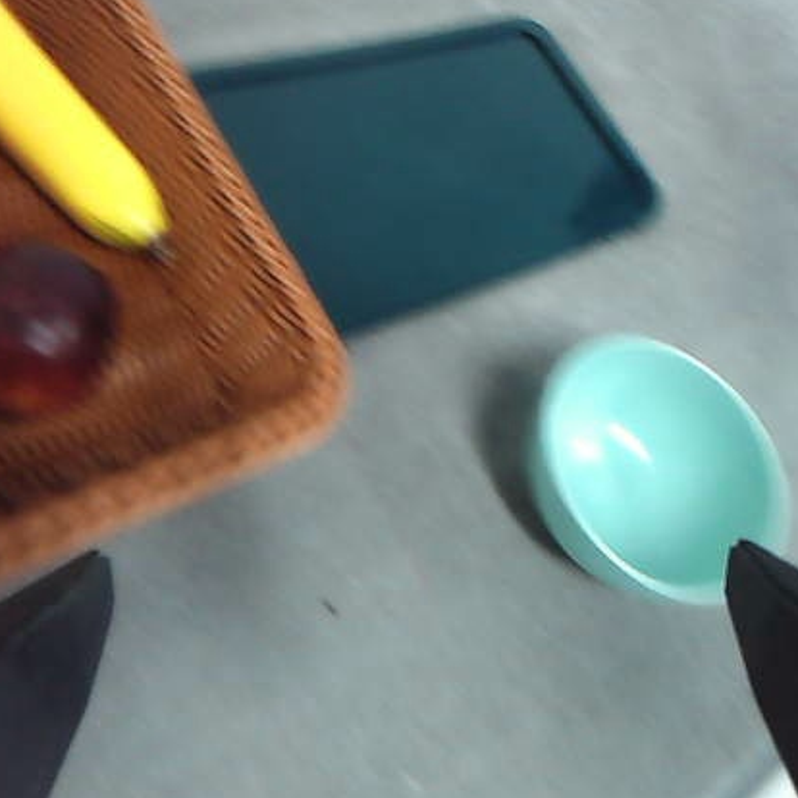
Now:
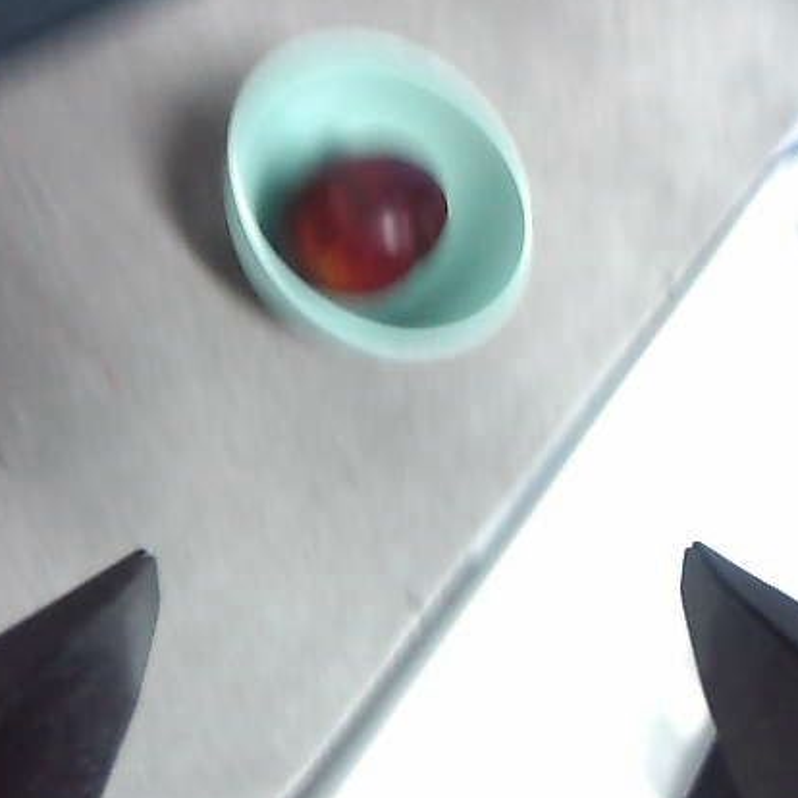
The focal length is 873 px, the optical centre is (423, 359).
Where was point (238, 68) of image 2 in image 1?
[546, 348]
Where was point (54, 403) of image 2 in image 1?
[377, 585]
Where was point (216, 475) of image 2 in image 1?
[487, 677]
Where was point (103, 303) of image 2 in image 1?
[423, 512]
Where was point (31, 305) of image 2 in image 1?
[374, 504]
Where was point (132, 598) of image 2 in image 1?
on the gripper
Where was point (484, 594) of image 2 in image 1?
out of view
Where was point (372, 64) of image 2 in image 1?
[663, 360]
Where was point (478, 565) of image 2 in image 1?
out of view
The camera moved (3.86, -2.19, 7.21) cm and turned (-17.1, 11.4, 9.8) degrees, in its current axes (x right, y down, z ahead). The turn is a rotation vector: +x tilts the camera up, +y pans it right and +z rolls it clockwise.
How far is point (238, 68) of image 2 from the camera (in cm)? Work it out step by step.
Match in image 1: (546, 348)
Lens distortion: small
Corrected for the turn = (546, 348) rotated by (17.1, -11.4, -9.8) degrees = (346, 73)
Shift in x = 346 − 238 = 108 px
Pixels from centre = 346 − 423 = -77 px
Depth = (focal length × move right − pixels from centre × move ahead) ÷ shift = (873 × 3.86 − (-77) × 7.21) ÷ 108 = (3369.78 − (-555.17)) ÷ 108 = 3924.95 ÷ 108 = 36.3 cm
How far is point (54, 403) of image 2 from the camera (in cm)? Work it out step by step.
Match in image 1: (377, 585)
Lens distortion: small
Corrected for the turn = (377, 585) rotated by (17.1, -11.4, -9.8) degrees = (220, 342)
Shift in x = 220 − 54 = 166 px
Pixels from centre = 220 − 423 = -203 px
Depth = (focal length × move right − pixels from centre × move ahead) ÷ shift = (873 × 3.86 − (-203) × 7.21) ÷ 166 = (3369.78 − (-1463.63)) ÷ 166 = 4833.41 ÷ 166 = 29.1 cm
